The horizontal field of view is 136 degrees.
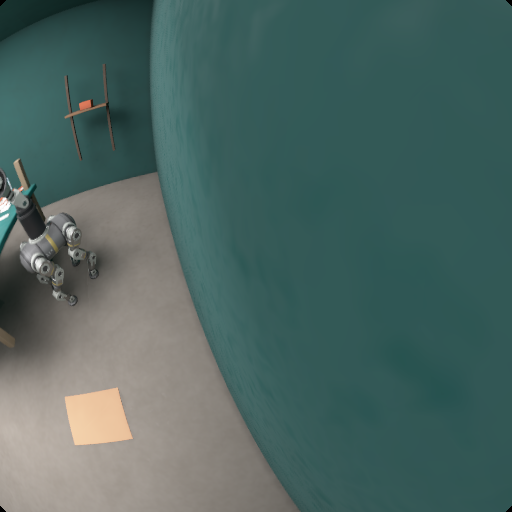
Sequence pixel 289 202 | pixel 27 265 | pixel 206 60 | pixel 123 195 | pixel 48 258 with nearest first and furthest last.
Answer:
pixel 289 202, pixel 206 60, pixel 27 265, pixel 48 258, pixel 123 195

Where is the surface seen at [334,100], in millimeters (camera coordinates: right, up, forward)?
(29, 56, 61)

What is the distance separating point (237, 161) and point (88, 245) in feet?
7.376

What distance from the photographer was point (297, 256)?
11.5 centimetres

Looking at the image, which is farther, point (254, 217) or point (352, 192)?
point (254, 217)

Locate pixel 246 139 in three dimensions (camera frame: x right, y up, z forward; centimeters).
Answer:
(-0.6, 7.8, 12.9)

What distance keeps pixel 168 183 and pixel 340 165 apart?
98.4 cm

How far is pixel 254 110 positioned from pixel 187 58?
241 mm

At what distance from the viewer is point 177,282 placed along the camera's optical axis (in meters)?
1.567

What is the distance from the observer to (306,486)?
0.802 feet

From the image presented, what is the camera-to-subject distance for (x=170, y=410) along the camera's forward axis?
3.123 ft

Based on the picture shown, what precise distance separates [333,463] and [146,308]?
1528mm

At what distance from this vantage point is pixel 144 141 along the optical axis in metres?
2.330

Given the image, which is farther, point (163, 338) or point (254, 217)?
point (163, 338)

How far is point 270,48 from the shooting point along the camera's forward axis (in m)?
0.075

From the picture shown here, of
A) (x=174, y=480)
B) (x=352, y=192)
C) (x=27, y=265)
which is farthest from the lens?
(x=27, y=265)

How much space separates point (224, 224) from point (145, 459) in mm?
1396

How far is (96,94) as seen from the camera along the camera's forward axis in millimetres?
1539

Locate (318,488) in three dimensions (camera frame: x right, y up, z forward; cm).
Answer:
(9.8, -36.5, 18.5)

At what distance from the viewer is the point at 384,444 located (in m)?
0.071

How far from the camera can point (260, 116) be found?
0.348 feet

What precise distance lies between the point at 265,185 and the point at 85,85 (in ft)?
10.037
